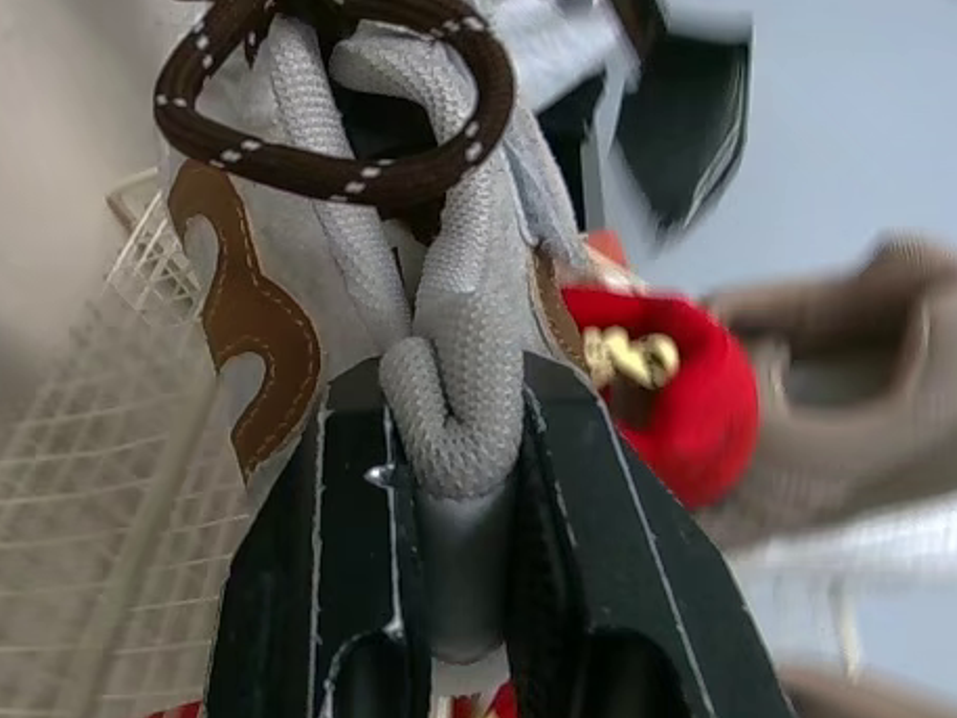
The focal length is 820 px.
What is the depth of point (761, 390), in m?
0.28
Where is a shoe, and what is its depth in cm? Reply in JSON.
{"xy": [899, 396], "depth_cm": 24.9}
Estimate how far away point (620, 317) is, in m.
0.24
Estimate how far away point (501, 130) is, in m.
0.09
